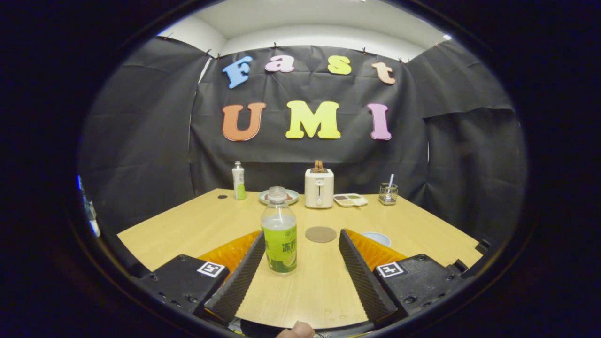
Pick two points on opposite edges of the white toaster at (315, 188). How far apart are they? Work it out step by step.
True size: about 12.1 cm
Opposite edges: (304, 188), (333, 188)
Size in the image = 333 - 304 = 29 px
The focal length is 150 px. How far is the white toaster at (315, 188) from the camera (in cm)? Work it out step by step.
Distance from the camera = focal length * true size / size in the image = 150 * 12.1 / 29 = 62.6 cm
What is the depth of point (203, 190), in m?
0.910
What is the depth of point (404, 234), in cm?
34.5
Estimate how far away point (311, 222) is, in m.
0.491
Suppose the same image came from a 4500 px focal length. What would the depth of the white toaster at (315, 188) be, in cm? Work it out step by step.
Distance from the camera = focal length * true size / size in the image = 4500 * 12.1 / 29 = 1877.6 cm
